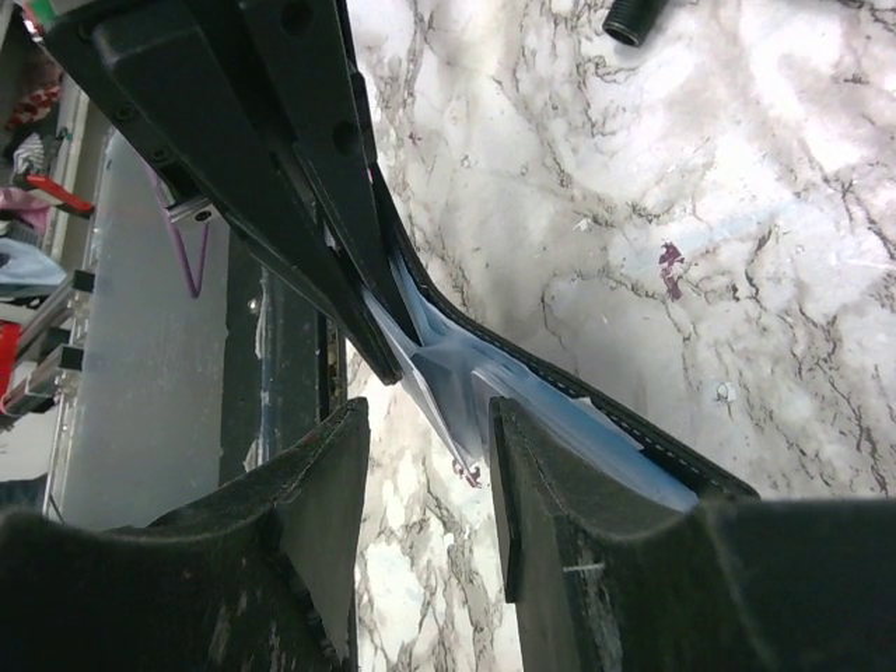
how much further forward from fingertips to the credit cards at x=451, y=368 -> 1.6 cm.
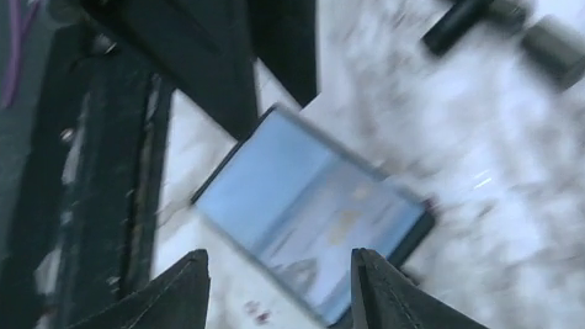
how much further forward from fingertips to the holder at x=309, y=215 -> 12.3 cm.
